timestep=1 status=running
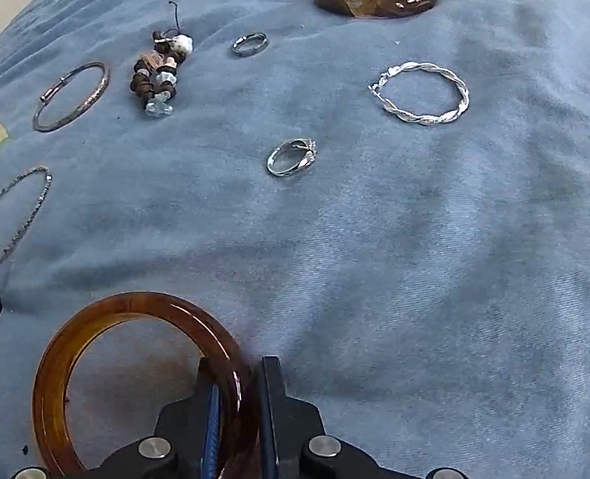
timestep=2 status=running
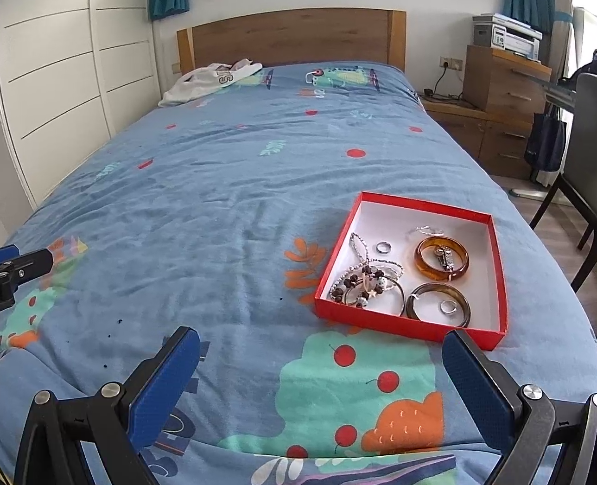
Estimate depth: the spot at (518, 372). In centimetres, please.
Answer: 20.3 centimeters
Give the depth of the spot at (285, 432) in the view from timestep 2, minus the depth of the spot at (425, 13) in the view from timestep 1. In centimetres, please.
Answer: 3.3 centimeters
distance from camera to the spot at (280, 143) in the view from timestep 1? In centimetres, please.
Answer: 16.2 centimeters
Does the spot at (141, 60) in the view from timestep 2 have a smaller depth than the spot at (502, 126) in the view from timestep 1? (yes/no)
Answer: No
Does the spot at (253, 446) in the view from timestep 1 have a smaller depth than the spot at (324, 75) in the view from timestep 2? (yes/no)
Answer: Yes
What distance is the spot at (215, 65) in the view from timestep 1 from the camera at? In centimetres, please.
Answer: 20.8 centimeters
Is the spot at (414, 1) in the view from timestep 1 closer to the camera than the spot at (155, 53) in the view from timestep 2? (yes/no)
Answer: Yes
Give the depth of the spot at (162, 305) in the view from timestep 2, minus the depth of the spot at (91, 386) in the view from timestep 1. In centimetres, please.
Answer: 20.5 centimeters
